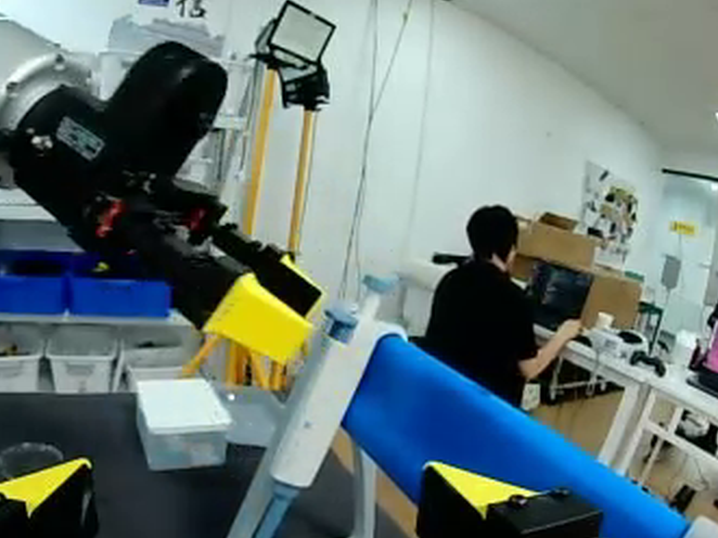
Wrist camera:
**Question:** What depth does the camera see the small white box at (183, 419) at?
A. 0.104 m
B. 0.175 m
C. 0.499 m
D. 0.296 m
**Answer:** C

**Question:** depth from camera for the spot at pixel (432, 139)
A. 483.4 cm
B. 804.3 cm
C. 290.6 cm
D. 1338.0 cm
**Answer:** C

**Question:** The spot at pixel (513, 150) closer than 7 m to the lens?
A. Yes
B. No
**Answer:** A

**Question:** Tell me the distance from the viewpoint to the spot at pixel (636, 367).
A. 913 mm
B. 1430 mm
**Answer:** B

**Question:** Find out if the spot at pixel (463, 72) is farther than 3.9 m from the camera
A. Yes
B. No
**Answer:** B

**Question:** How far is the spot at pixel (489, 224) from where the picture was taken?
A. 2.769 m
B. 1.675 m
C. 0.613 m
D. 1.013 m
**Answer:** B

